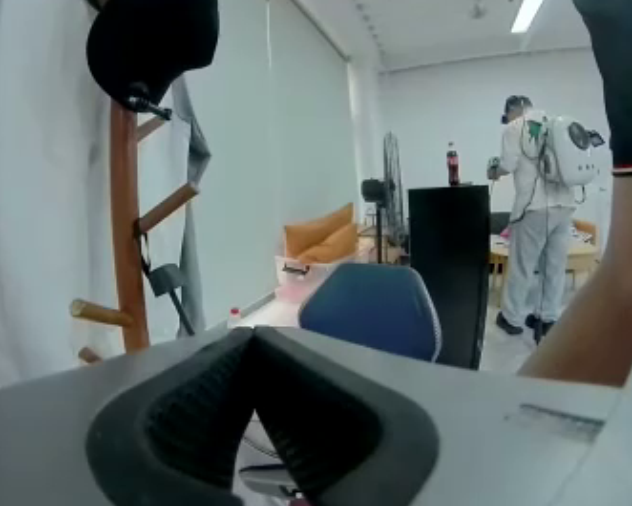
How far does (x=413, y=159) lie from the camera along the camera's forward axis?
3.442 metres

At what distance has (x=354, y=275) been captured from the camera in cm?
91.0

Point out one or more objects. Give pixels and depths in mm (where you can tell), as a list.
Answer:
- black cap (155, 14): 186 mm
- person (543, 216)

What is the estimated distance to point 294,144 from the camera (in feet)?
5.909

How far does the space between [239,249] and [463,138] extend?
10.208 feet

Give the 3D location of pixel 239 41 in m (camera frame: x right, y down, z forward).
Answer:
(-0.370, -1.115, 1.214)

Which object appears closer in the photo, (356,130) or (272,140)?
(272,140)

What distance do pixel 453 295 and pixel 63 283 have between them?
5.060ft

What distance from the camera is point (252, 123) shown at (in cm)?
136.5

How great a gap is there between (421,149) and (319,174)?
1.876 metres

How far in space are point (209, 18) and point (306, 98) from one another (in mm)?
1950

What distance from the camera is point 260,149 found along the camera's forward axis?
1450 millimetres

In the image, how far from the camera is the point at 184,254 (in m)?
0.544

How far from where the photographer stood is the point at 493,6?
95.00 inches

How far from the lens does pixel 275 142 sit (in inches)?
62.32

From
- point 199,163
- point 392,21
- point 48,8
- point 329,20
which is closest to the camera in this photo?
point 48,8

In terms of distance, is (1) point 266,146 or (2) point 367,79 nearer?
(1) point 266,146

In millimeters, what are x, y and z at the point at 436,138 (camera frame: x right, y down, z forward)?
(1515, -1326, 3301)
